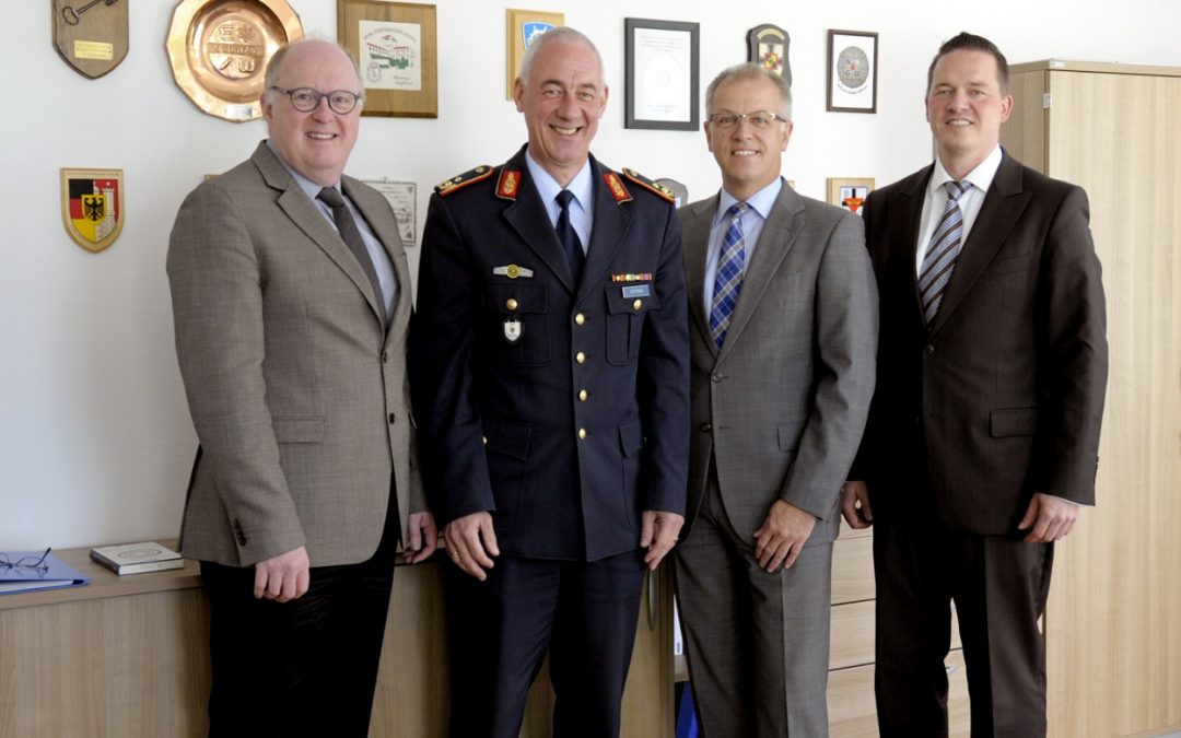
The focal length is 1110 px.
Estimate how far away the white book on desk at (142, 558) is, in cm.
227.0
